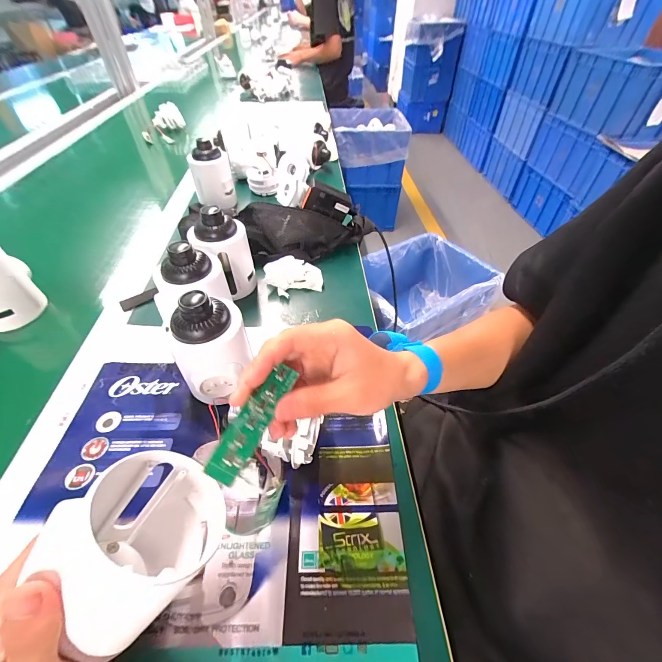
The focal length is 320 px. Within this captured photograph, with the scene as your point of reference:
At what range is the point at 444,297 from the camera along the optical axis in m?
1.652

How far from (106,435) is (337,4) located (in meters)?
1.936

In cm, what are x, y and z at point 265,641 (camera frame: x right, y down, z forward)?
(-4.6, 21.8, 22.3)

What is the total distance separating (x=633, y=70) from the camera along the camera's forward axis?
132.3cm

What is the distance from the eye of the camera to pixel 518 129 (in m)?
2.220

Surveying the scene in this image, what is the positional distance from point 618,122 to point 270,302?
6.420 feet

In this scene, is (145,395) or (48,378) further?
(48,378)

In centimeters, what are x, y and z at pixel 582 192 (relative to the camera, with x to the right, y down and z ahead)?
(134.0, -73.9, 169.2)

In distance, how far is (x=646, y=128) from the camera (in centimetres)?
145.8

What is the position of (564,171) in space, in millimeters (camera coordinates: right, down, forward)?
(1357, -930, 1848)

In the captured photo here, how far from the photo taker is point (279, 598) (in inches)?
9.41

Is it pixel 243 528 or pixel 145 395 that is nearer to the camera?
pixel 243 528

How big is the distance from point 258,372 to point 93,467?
22.9 cm

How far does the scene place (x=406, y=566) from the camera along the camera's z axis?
10.07 inches

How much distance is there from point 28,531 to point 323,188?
55.7cm

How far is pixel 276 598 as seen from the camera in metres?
0.239

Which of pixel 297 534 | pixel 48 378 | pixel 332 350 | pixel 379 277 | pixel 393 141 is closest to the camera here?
pixel 332 350

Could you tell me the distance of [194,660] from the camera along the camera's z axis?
217 mm

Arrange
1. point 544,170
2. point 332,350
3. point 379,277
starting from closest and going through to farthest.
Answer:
point 332,350
point 379,277
point 544,170

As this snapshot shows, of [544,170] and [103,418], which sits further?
[544,170]

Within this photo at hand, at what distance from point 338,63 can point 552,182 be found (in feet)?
5.003

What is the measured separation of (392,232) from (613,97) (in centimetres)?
127.3

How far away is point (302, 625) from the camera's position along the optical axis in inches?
9.10
